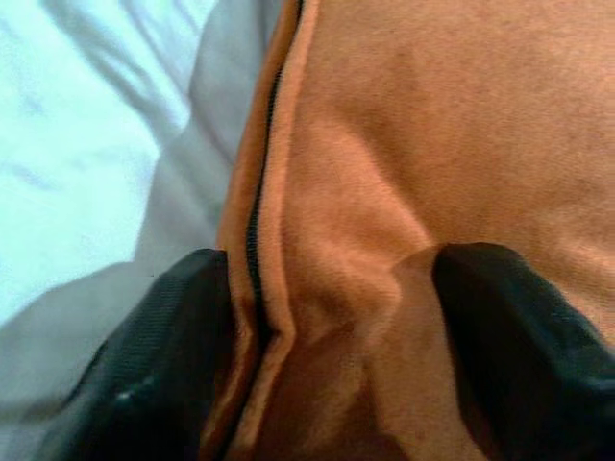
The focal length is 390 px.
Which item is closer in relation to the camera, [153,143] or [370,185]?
[370,185]

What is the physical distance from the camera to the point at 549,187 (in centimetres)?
9.6

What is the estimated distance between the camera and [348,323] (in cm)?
8.8

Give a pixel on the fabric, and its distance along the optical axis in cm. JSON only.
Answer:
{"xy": [433, 145], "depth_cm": 9.8}

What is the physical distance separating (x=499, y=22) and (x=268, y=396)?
0.108 metres

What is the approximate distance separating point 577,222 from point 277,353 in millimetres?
79

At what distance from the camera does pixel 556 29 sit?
0.101m

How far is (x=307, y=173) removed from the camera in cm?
9.1

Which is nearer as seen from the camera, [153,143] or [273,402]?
[273,402]

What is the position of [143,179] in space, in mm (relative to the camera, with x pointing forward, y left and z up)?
(112, 48, 15)

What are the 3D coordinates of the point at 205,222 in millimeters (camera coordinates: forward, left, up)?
(115, 31, 3)

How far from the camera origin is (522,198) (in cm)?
9.7

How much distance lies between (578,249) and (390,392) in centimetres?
5.8

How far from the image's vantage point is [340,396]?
8.3cm

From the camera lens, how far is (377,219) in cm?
9.5

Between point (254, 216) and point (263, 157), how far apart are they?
0.015 meters

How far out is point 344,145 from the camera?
94 mm
